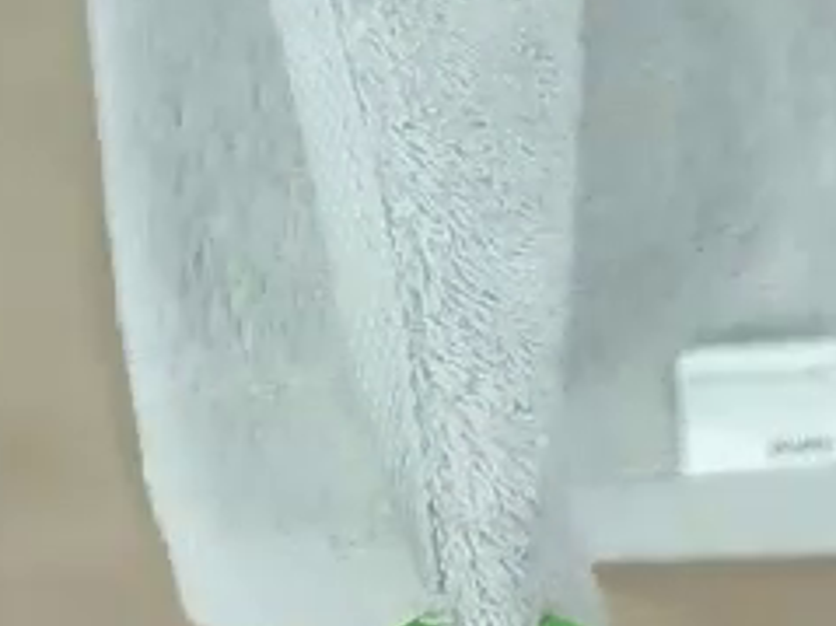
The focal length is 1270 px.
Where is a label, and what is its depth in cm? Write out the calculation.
Pixel: (764, 407)
Opposite edges: (762, 340), (762, 470)
Span in the image = 470 - 340 = 130 px
True span ≈ 2.5 cm
Distance = focal length * true span / span in the image = 1270 * 2.5 / 130 = 24.4 cm
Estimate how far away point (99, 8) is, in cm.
24.5
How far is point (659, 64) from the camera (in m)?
0.229
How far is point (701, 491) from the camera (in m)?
0.236
